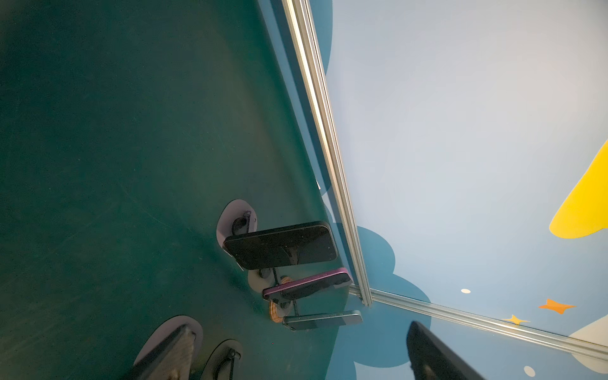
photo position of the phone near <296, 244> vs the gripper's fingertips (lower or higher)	higher
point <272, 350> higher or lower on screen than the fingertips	lower
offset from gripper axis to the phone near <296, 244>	0.1 cm to the left; 7.1 cm down
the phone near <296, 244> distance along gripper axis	16.4 cm
